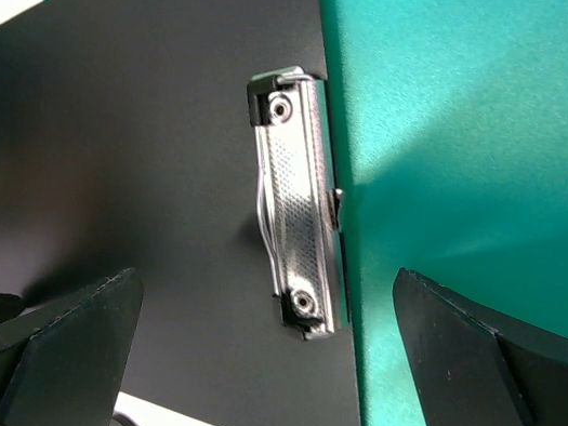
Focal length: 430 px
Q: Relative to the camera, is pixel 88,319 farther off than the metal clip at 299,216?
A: No.
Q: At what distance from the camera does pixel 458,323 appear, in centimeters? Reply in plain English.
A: The estimated depth of pixel 458,323 from the camera is 9.9 centimeters.
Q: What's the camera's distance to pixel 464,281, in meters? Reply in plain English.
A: From the viewpoint of this photo, pixel 464,281 is 0.140 meters away.
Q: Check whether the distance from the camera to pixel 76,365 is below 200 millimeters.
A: Yes.
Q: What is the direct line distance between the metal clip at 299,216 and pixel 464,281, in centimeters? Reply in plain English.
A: The metal clip at 299,216 and pixel 464,281 are 5.9 centimeters apart.
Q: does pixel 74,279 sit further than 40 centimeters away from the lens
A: No.
